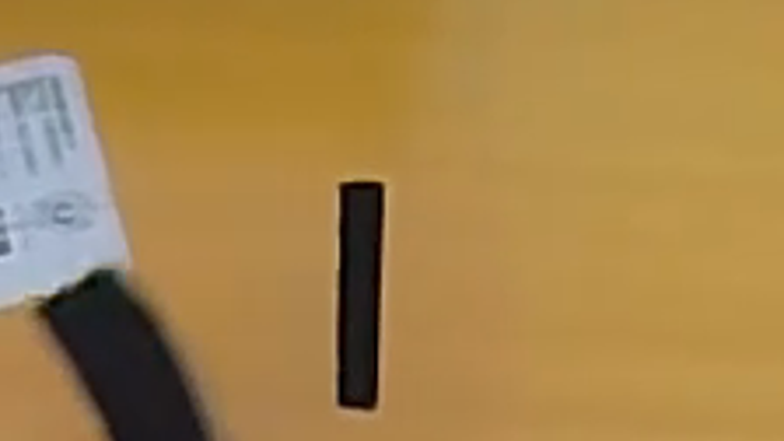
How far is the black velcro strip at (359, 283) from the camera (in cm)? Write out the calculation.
Edges: (362, 181), (356, 411)
Physical size ~ 5.0 cm
Size in pixels = sqrt((362 - 356)**2 + (411 - 181)**2) = 230 px
Focal length ~ 1990 px
Depth = focal length * physical size / size in pixels = 1990 * 5.0 / 230 = 43.3 cm
